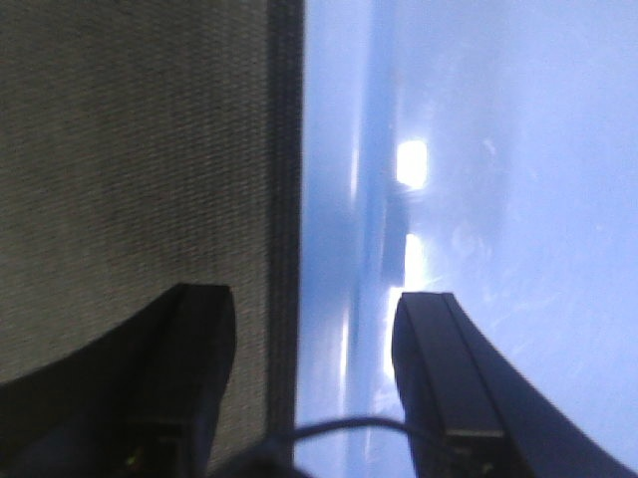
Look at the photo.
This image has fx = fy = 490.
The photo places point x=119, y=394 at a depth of 7.6cm.
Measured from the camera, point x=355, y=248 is 15.7cm away.
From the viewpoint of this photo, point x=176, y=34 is 13.7cm away.
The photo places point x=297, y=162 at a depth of 15.2cm.
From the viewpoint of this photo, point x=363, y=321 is 16.4cm away.
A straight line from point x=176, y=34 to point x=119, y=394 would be 9.9cm long.
